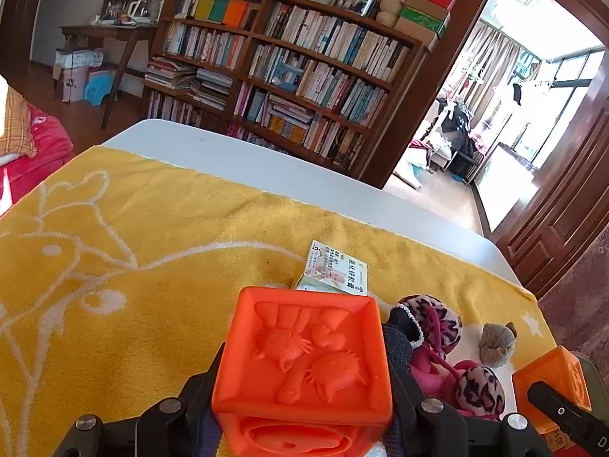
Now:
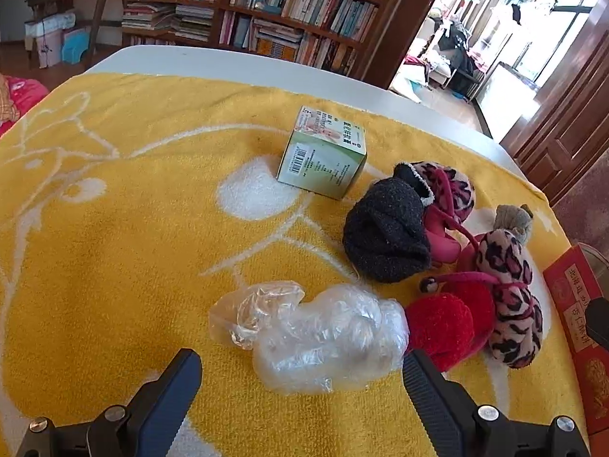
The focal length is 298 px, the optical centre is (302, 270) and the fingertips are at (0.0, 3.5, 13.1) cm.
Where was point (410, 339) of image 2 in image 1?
out of view
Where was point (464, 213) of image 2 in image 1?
[450, 347]
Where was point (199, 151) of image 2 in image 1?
[213, 270]
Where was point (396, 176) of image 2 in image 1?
[391, 323]
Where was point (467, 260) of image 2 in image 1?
[448, 391]
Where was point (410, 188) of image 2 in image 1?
[403, 336]
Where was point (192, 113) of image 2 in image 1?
[207, 222]
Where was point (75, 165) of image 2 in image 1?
[94, 266]
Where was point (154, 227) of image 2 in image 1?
[171, 352]
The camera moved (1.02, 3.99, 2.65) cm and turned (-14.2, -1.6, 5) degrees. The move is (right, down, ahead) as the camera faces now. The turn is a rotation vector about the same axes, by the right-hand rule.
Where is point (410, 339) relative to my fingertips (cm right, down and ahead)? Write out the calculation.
Same point in image 1: out of view, so can't triangulate
Depth by eye: about 13.6 cm
Right of the camera: about 5.3 cm
Down from the camera: about 3.4 cm
Offset = (right, down, depth) - fingertips = (5.3, 3.4, 13.6) - (0.0, 3.5, 13.1) = (5.3, -0.1, 0.5) cm
Between the fingers? no
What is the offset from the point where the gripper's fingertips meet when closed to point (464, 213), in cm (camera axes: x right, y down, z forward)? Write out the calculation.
Same point in image 1: (450, 347)
Lens distortion: too large to triangulate
Depth by eye: about 19.6 cm
Right of the camera: about 12.1 cm
Down from the camera: about -4.3 cm
Offset = (right, down, depth) - fingertips = (12.1, -4.3, 19.6) - (0.0, 3.5, 13.1) = (12.1, -7.8, 6.5) cm
Between the fingers? no
